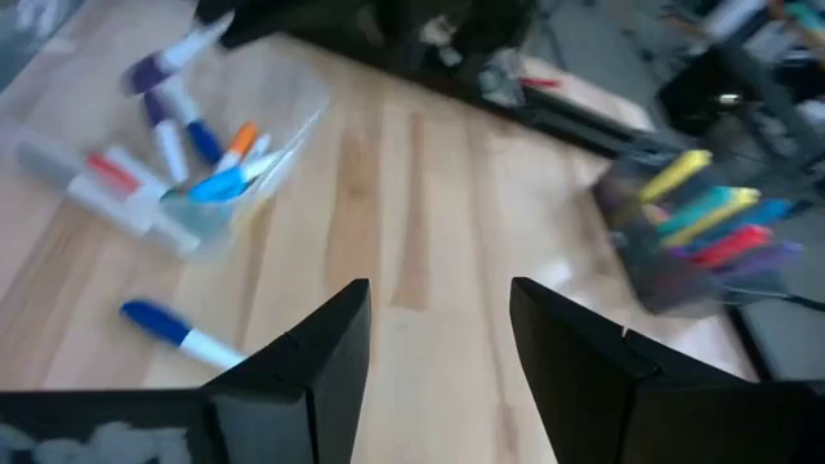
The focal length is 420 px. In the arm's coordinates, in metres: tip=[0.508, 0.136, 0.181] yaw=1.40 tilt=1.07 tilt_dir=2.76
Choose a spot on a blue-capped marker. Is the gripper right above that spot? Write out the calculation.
Blue-capped marker: pixel (147, 313)
Going straight down, the gripper lands at: (315, 443)
Offset right in the picture ≈ -0.107 m
Offset up in the picture ≈ 0.056 m
Picture right, in the arm's axes = (cos(yaw), sin(yaw)) = (cos(1.40), sin(1.40)) = (0.170, 0.985)
Picture up, in the arm's axes = (-sin(yaw), cos(yaw)) = (-0.985, 0.170)
Move = offset right × picture right + offset up × picture up = -0.107 × (0.170, 0.985) + 0.056 × (-0.985, 0.170) = (-0.073, -0.096) m
New position = tip + move = (0.508, 0.136) + (-0.073, -0.096) = (0.435, 0.040) m
Length of the move = √((-0.073)² + (-0.096)²) = 0.121 m
Lined up (within 0.02 m)? 0.121 ≥ 0.02, so no
